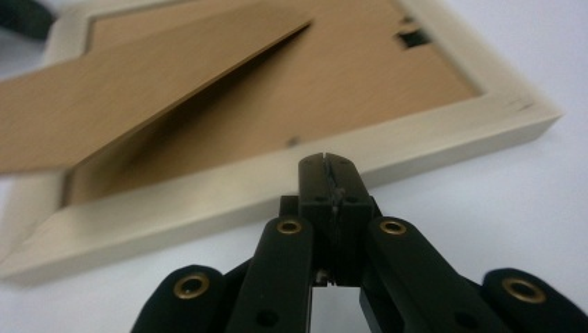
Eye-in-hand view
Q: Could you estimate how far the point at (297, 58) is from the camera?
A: 221 mm
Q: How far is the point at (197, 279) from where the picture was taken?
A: 61 mm
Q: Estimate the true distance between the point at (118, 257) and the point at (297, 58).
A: 171 mm
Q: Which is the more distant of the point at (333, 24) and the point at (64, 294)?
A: the point at (333, 24)
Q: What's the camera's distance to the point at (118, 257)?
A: 158 mm
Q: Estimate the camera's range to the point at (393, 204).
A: 164 mm
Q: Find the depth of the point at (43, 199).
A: 166 mm
